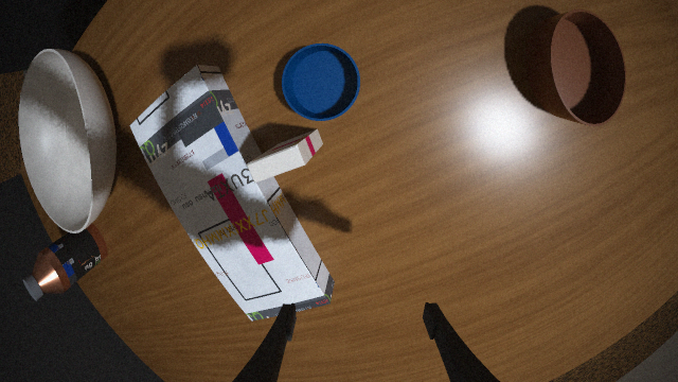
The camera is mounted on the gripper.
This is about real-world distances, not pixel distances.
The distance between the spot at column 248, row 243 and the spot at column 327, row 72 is 0.138 metres.
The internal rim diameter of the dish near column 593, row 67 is 0.081 metres.
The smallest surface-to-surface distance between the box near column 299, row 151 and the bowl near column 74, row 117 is 0.149 metres.
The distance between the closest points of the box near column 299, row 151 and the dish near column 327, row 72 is 0.009 metres.
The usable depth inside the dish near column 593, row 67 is 0.030 metres.
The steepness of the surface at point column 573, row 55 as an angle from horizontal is 0 deg.
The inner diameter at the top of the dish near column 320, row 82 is 0.047 metres.
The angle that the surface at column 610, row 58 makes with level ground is 89 deg.
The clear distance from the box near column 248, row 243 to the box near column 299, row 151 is 0.015 metres.
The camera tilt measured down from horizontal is 68 deg.
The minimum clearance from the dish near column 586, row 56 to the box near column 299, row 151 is 0.165 metres.
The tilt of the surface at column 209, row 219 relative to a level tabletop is 0 deg.
